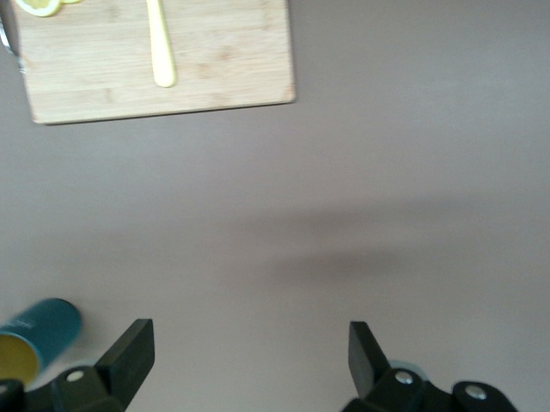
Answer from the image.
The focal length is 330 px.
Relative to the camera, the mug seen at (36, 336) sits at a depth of 39.1 cm.
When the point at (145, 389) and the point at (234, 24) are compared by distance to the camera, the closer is the point at (234, 24).
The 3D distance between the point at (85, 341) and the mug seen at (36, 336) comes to 10.0 cm.
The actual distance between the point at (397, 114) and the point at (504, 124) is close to 15.6 cm.
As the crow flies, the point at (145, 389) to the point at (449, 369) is 47.0 cm.
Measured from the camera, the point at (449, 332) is 50.9 cm away.
